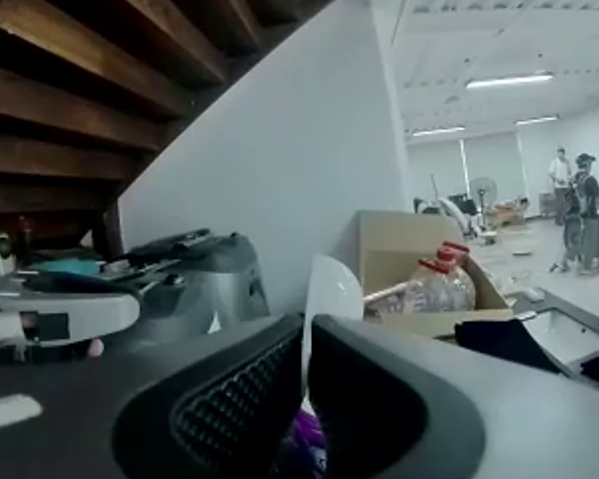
Question: Judging by depth only, is the spoon @ (330, 300) nearer to the viewer than the spot at pixel (316, 54)? Format: JSON
Answer: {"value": true}

Question: Between the spoon @ (330, 300) and the spot at pixel (316, 190), how far is it (meters)? Format: JSON
Answer: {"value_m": 1.50}

Question: What depth does the camera see the spot at pixel (180, 124) at (meters)? Format: JSON
Answer: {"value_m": 1.59}

Question: is the camera less than 0.78 m away from the spot at pixel (94, 168)
Format: JSON
Answer: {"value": false}

